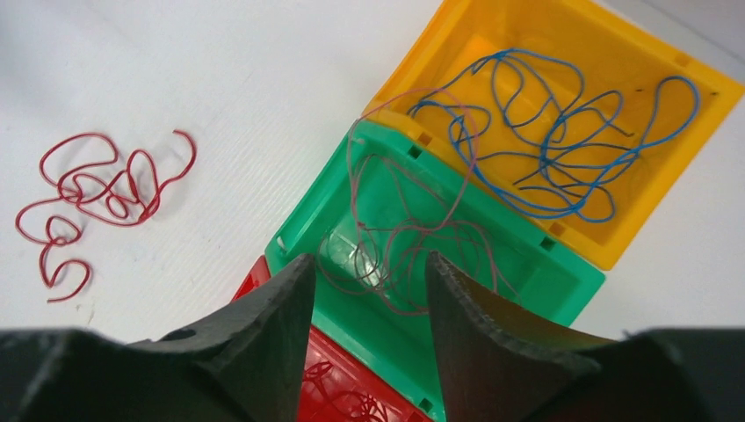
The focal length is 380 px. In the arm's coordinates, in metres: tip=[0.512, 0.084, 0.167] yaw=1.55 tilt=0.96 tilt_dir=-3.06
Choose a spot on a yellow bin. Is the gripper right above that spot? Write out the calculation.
Yellow bin: at (698, 80)
Where the gripper would land: (399, 251)
Error right in the picture ~ 0.164 m
Error up in the picture ~ 0.091 m
Picture right, in the arm's axes = (cos(yaw), sin(yaw)) = (cos(1.55), sin(1.55)) = (0.021, 1.000)
Picture up, in the arm's axes = (-sin(yaw), cos(yaw)) = (-1.000, 0.021)
Move = error right * picture right + error up * picture up = 0.164 * (0.021, 1.000) + 0.091 * (-1.000, 0.021) = (-0.088, 0.166) m
Goal = tip + move = (0.512, 0.084) + (-0.088, 0.166) = (0.424, 0.250) m
Length of the move = sqrt((-0.088)**2 + 0.166**2) = 0.188 m
Lined up (within 0.02 m)? 0.188 >= 0.02, so no
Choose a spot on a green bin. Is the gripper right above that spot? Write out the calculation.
Green bin: at (562, 281)
Where the gripper would land: (399, 251)
Error right in the picture ~ 0.099 m
Error up in the picture ~ -0.016 m
Picture right, in the arm's axes = (cos(yaw), sin(yaw)) = (cos(1.55), sin(1.55)) = (0.021, 1.000)
Picture up, in the arm's axes = (-sin(yaw), cos(yaw)) = (-1.000, 0.021)
Move = error right * picture right + error up * picture up = 0.099 * (0.021, 1.000) + (-0.016) * (-1.000, 0.021) = (0.018, 0.099) m
Goal = tip + move = (0.512, 0.084) + (0.018, 0.099) = (0.530, 0.183) m
Length of the move = sqrt(0.018**2 + 0.099**2) = 0.101 m
Lined up (within 0.02 m)? 0.101 >= 0.02, so no
